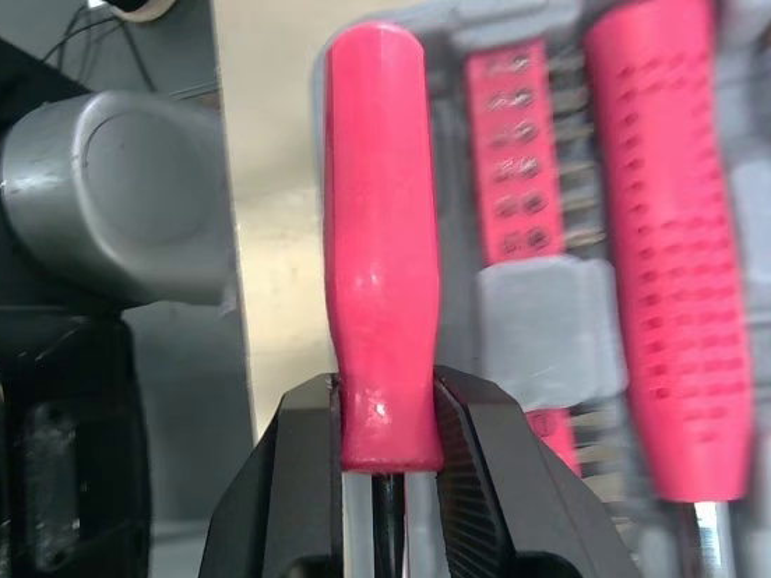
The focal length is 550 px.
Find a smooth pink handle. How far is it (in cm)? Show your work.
Location: (383, 254)
Opposite edges: (326, 249), (437, 245)
Size in the image = √((437 - 326)² + (249 - 245)²) = 111 px
Physical size ≈ 1.9 cm
Distance = focal length · physical size / size in the image = 550 · 1.9 / 111 = 9.4 cm
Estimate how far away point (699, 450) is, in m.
0.106
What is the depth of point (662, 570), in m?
0.112
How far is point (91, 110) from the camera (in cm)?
22.4
